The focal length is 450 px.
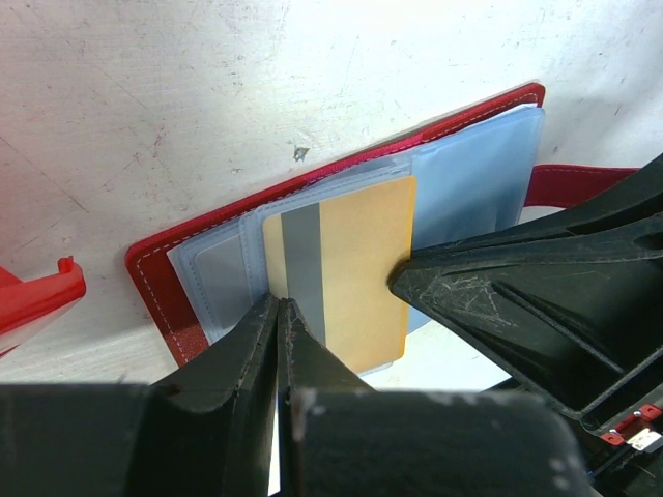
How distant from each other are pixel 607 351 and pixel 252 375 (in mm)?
128

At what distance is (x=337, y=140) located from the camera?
0.453 ft

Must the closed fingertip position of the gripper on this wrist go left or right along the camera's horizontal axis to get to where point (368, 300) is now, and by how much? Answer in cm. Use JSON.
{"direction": "right", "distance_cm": 3.2}

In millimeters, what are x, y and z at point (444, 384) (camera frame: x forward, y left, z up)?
(308, -76, -92)

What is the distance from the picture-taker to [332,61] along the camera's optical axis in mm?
122

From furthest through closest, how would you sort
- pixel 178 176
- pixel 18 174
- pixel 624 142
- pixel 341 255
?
1. pixel 624 142
2. pixel 341 255
3. pixel 178 176
4. pixel 18 174

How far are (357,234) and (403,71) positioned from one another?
0.174ft

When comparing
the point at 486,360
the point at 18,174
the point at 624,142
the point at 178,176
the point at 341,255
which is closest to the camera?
the point at 18,174

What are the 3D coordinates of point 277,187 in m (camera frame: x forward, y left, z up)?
(0.135, 0.017, 0.018)

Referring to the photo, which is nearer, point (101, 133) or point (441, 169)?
point (101, 133)

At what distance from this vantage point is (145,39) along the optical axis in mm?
94

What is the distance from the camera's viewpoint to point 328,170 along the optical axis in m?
0.141

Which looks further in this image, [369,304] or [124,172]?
[369,304]

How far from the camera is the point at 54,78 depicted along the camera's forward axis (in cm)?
8.8

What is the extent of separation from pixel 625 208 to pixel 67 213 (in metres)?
0.175

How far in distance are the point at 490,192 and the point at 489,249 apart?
0.029m

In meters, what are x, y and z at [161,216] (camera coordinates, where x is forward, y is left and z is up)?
(0.120, 0.047, 0.009)

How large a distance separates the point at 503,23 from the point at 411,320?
0.405 feet

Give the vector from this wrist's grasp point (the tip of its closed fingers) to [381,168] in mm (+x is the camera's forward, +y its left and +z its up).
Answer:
(1, -34, 45)

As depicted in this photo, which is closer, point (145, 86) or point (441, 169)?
point (145, 86)

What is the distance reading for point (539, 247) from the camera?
0.154 meters

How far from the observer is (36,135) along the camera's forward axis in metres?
0.092

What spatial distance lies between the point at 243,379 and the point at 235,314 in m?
0.073

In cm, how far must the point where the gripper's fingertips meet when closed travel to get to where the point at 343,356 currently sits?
5.1

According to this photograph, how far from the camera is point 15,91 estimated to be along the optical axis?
8.5cm

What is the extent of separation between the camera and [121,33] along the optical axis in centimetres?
9.1

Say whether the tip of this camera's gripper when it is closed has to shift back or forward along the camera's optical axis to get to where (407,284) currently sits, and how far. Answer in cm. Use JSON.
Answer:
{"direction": "forward", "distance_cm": 1.9}
